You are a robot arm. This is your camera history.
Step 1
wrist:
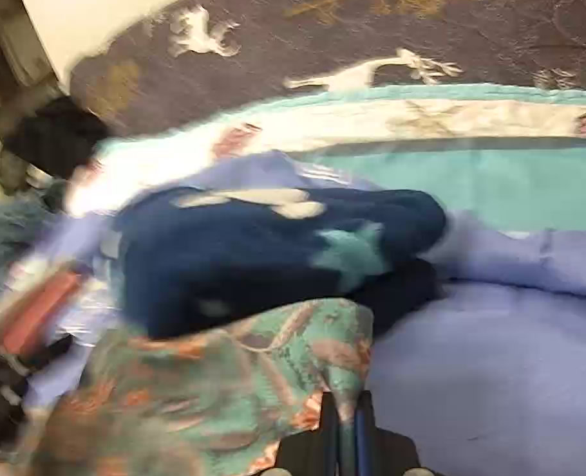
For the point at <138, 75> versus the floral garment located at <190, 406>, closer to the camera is the floral garment located at <190, 406>.
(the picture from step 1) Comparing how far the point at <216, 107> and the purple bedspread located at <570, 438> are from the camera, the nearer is the purple bedspread located at <570, 438>.
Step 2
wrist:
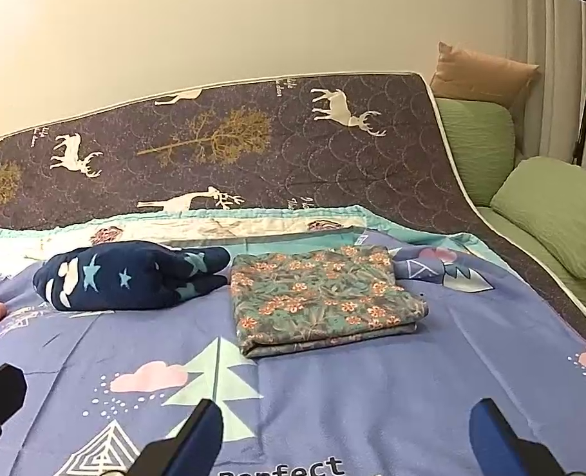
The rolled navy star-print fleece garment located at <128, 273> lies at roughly 20.0 inches from the camera.
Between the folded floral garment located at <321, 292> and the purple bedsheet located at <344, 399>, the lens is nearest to the purple bedsheet.
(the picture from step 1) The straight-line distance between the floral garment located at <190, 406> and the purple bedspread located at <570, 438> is 6.0 inches.
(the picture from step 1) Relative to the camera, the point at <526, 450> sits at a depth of 4.8 inches.
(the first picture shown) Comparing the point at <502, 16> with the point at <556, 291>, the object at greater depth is the point at <502, 16>.
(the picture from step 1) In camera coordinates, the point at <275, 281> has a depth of 7.3 inches.
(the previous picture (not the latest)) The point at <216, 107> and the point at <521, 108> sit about 24.4 inches from each other.
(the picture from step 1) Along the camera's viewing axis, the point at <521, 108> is 18.1 inches out.
